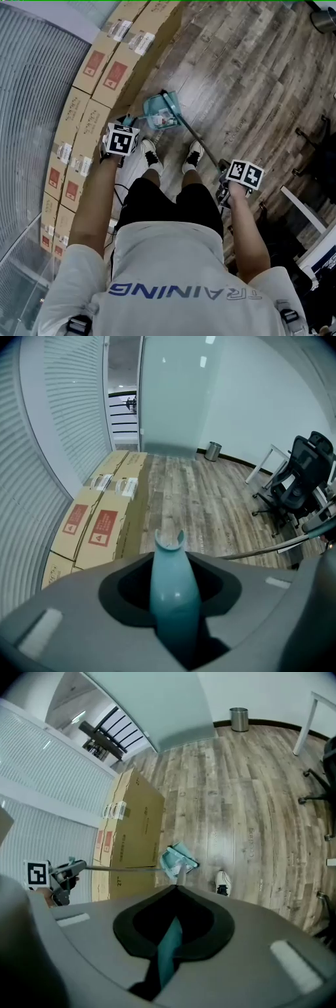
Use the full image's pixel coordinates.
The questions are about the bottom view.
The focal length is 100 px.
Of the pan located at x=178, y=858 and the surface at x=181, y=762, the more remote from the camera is the surface at x=181, y=762.
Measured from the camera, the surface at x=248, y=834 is 56.4 cm away.
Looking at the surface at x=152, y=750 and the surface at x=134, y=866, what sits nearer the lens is the surface at x=134, y=866.
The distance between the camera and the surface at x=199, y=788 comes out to 81.4 cm.
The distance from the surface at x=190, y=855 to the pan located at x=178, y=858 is 9.8 cm.
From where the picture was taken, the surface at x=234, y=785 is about 66.0 cm away.
